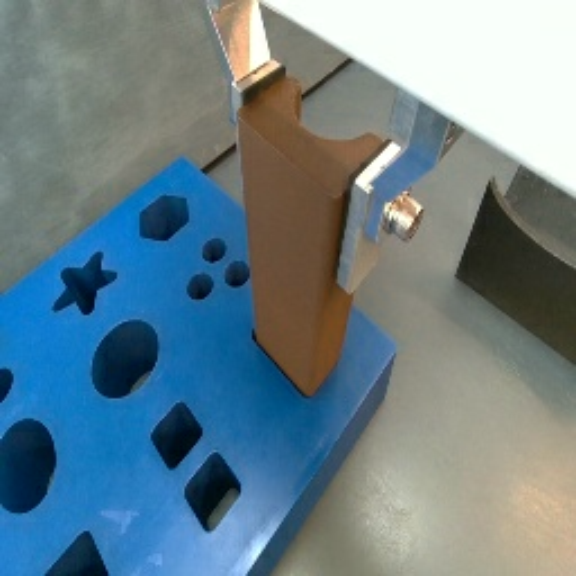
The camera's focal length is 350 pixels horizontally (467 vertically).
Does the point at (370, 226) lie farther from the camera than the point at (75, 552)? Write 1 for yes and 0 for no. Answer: 0
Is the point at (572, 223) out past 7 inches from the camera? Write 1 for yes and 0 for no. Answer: 1
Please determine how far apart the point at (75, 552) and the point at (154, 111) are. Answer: 11.7 inches.
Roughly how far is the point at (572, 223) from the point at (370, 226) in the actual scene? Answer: 10.9 inches.
